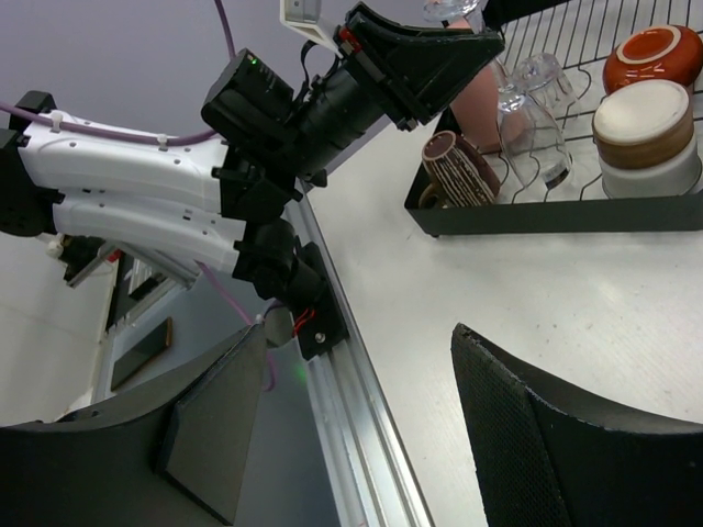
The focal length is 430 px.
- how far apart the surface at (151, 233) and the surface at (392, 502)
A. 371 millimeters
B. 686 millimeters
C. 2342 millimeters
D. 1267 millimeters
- A
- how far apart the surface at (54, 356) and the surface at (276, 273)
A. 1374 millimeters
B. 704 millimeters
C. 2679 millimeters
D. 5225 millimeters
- C
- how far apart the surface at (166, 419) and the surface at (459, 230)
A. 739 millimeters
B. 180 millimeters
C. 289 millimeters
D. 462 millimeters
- D
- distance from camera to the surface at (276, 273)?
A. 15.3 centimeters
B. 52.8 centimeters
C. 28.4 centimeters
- B
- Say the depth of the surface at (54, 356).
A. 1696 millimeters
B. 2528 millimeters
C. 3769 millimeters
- B
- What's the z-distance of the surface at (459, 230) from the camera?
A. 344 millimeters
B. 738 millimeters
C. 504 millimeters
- C
